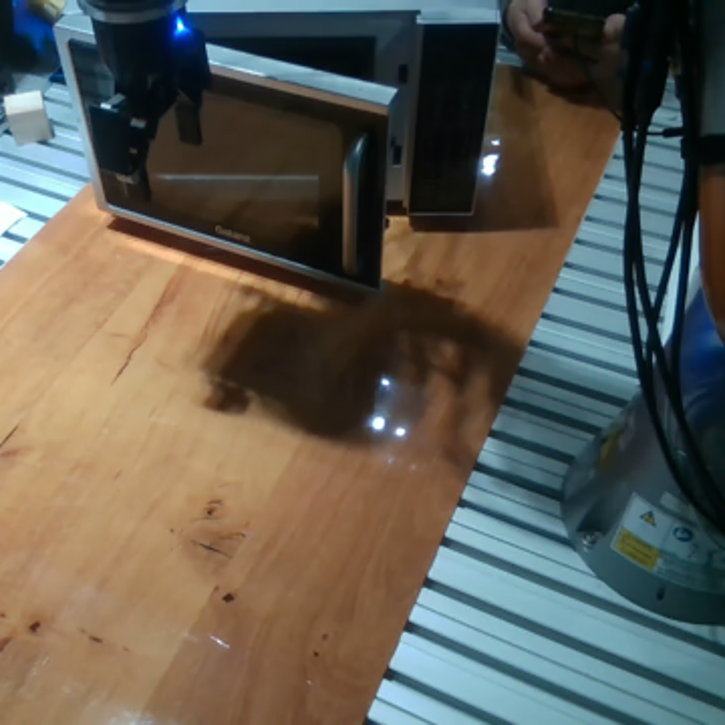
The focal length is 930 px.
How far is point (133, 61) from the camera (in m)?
0.72
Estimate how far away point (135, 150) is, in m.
0.77
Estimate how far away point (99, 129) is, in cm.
73.6
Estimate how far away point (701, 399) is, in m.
0.67
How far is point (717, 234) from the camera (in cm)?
50.8
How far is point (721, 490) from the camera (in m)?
0.67
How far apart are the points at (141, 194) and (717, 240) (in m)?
0.47
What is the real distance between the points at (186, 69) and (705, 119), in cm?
47.4
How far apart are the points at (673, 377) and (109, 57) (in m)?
0.49
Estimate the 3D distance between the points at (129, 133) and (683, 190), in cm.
43.6
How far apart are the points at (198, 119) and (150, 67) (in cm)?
12.3
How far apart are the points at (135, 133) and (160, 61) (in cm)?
6.9
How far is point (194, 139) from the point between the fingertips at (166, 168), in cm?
4.4
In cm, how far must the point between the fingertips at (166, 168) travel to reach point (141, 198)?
4.9
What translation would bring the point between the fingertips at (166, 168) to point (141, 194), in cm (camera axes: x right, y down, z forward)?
-1.6, 3.0, -3.6
